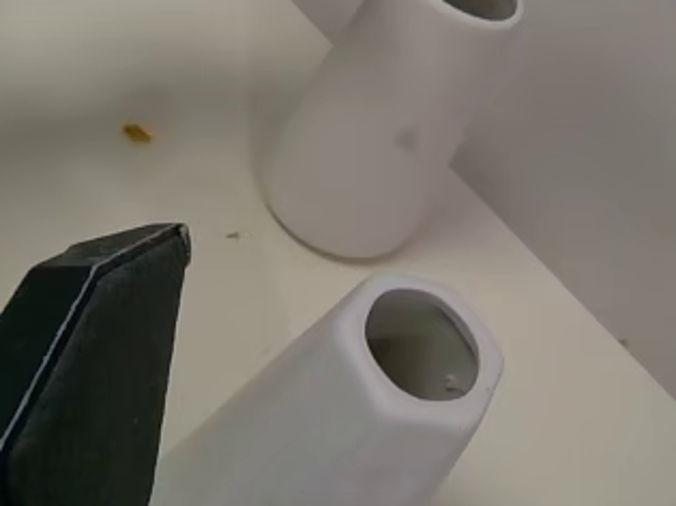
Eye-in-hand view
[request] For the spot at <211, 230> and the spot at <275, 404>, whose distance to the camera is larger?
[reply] spot at <211, 230>
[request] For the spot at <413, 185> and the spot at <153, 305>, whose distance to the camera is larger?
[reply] spot at <413, 185>
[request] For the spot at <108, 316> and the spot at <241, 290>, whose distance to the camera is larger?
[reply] spot at <241, 290>
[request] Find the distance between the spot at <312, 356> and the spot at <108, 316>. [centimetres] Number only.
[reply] 13.0
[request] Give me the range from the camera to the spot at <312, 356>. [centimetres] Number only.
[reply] 20.6
